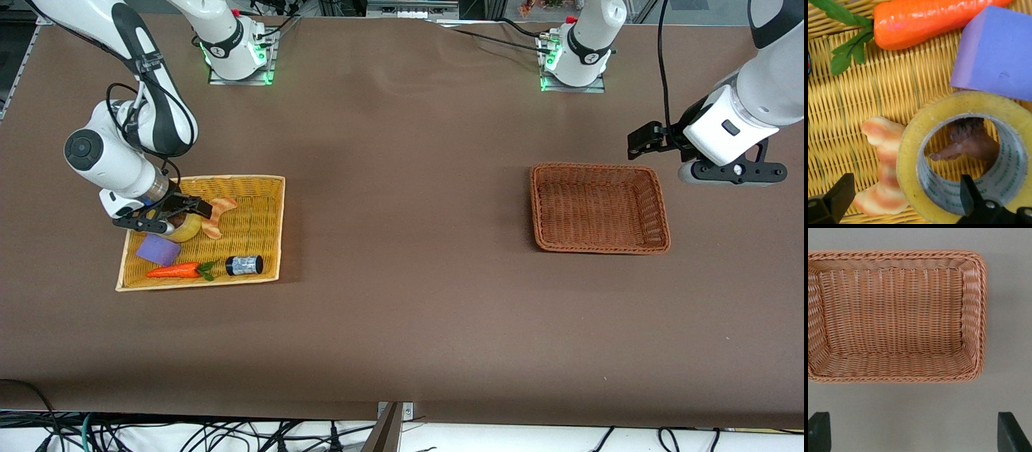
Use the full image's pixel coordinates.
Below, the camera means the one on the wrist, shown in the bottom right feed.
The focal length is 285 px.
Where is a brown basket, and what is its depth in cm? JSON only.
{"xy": [887, 261], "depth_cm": 49.7}
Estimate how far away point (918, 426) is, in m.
0.63
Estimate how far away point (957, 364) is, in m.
0.56
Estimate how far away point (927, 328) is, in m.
0.57
